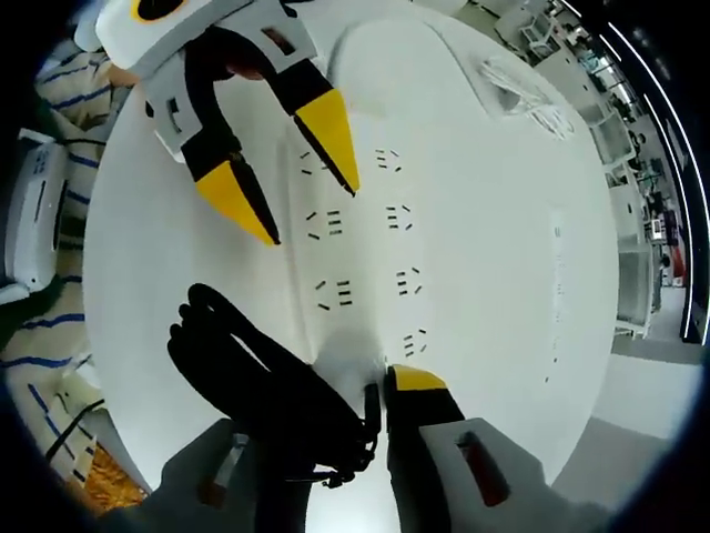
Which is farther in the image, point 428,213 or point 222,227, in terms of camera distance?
point 428,213

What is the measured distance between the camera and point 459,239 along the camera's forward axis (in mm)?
205

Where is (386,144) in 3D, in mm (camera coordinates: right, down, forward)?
(29, -105, 184)

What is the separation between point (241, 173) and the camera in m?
0.095

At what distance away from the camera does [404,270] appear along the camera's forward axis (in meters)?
0.186

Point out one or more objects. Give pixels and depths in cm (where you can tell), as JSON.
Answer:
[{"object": "small white charger", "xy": [347, 366]}, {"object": "white desk", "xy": [500, 278], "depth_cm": 21.7}, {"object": "white power strip", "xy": [366, 233], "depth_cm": 17.4}]

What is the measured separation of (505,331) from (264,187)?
280 millimetres

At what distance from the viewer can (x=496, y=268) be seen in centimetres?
21.6

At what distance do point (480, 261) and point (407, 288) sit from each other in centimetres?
9.0

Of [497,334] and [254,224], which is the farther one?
[497,334]

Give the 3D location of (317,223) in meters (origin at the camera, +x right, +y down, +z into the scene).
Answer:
(-0.025, -0.030, 0.166)

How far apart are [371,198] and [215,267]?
13.1cm

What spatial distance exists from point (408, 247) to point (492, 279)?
10.6 centimetres

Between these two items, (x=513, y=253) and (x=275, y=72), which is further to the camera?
(x=513, y=253)

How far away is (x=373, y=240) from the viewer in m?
0.175

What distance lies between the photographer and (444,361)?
0.198m

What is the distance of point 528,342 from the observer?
0.227m

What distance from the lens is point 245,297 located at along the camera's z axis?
0.163m
